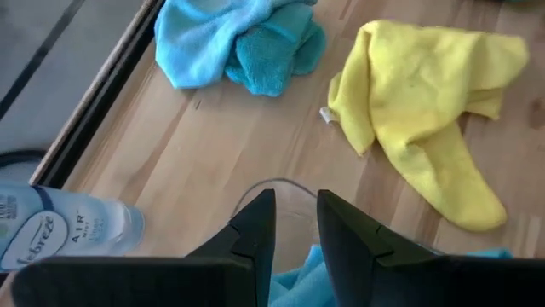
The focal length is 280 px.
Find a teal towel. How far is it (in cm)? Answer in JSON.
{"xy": [277, 51], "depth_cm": 29.2}
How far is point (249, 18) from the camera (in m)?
0.281
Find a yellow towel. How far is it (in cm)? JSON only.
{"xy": [424, 73], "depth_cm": 28.2}
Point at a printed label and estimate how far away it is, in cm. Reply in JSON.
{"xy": [43, 234], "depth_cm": 18.1}
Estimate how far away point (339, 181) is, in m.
0.302
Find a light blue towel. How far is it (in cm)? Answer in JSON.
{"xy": [199, 25], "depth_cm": 32.3}
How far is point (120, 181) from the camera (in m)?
0.325
